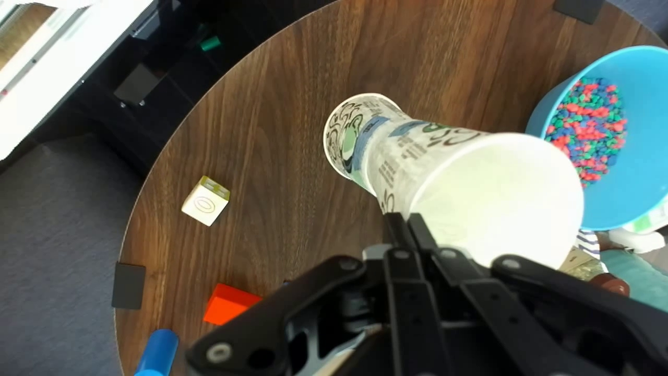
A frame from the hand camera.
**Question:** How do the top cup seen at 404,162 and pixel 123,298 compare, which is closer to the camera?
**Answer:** the top cup seen at 404,162

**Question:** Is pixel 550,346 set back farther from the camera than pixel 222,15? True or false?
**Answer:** false

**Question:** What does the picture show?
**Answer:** A black gripper is over a round wooden table with two printed cups, a blue bowl of small colorful pieces, and a few small blocks.

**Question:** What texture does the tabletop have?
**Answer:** Brown wood grain

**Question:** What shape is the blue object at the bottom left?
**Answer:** Cylinder

